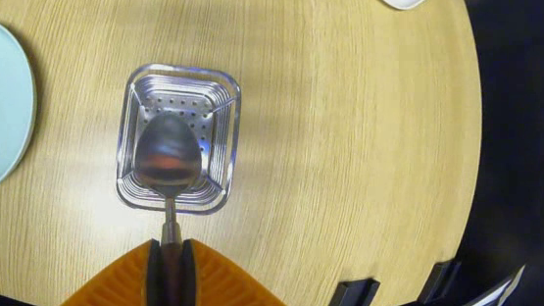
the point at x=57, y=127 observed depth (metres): 0.25
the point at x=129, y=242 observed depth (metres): 0.27
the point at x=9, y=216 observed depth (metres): 0.23
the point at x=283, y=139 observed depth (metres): 0.31
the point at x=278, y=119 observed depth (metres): 0.31
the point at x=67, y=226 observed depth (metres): 0.25
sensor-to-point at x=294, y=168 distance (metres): 0.32
